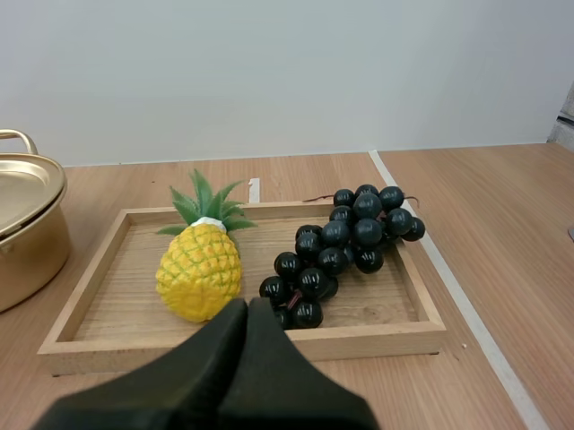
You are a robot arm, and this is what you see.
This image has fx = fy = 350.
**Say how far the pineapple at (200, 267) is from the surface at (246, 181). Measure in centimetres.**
22.2 centimetres

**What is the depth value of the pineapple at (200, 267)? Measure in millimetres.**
222 millimetres

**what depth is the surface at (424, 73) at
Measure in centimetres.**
43.3 centimetres

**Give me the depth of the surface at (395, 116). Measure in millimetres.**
463 millimetres

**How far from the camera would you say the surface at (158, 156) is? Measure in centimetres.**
47.8 centimetres

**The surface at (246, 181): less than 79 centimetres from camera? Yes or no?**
yes

